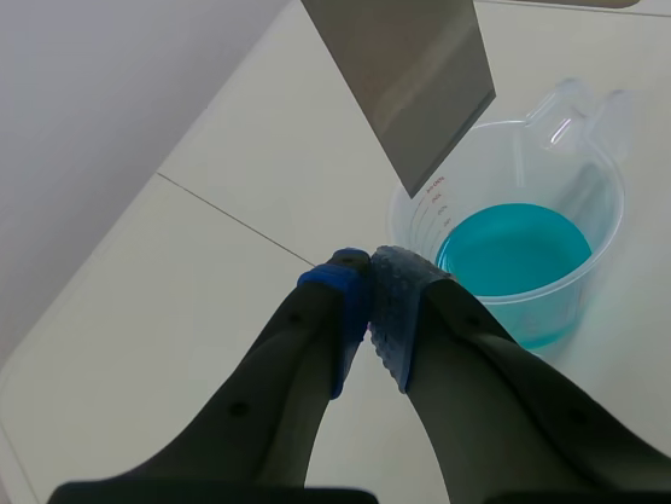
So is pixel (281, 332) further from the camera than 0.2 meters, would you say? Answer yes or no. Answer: No
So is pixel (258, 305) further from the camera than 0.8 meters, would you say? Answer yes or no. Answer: No
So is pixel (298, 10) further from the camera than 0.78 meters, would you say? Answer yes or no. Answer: No
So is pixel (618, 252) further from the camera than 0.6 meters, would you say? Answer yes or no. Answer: No
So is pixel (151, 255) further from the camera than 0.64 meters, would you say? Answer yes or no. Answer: No
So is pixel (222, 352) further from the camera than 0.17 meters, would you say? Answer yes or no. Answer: Yes
